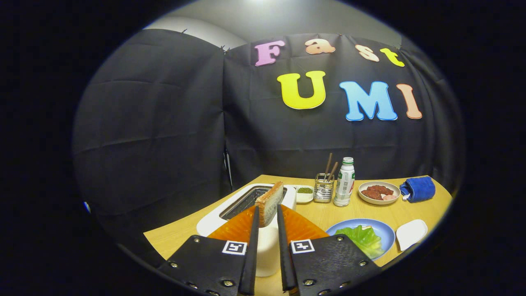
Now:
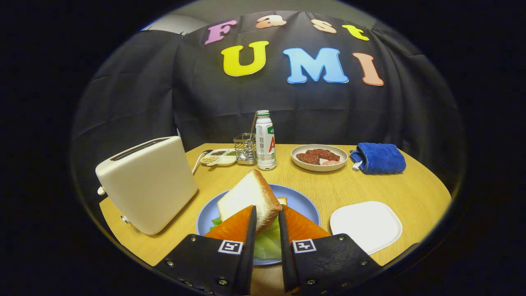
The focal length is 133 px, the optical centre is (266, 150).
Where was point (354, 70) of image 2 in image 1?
[399, 104]
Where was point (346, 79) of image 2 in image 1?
[395, 116]
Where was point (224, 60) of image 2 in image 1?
[282, 89]
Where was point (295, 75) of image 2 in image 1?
[353, 112]
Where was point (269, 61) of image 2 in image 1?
[328, 95]
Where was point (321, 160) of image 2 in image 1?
[382, 195]
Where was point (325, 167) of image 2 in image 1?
[386, 202]
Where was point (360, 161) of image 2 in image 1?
[408, 194]
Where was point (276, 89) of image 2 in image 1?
[336, 125]
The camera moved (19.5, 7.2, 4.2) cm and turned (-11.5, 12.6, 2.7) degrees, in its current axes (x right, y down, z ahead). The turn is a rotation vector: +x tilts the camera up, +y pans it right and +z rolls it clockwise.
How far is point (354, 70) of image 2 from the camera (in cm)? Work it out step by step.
Same point in image 1: (399, 104)
Lens distortion: too large to triangulate
Estimated depth ~ 49.8 cm
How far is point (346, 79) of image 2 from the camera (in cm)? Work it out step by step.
Same point in image 1: (395, 116)
Lens distortion: too large to triangulate
Estimated depth ~ 54.4 cm
